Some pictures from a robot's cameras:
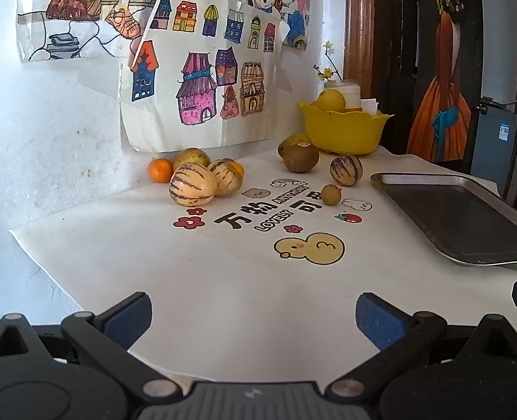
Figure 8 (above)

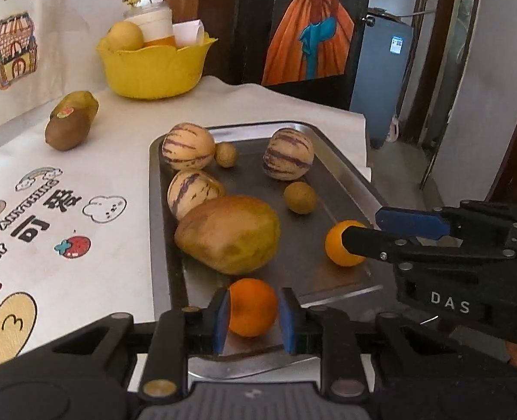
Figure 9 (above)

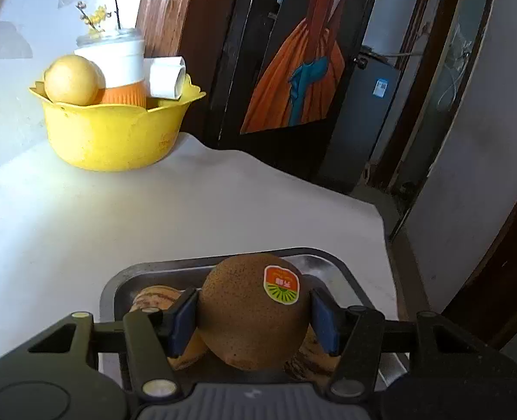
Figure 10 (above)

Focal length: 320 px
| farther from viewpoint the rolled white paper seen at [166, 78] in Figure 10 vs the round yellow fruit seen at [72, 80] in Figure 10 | rolled white paper |
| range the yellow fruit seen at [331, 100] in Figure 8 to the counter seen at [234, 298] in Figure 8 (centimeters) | 49.7 |
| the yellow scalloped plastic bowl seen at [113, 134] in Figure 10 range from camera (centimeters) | 29.0 |
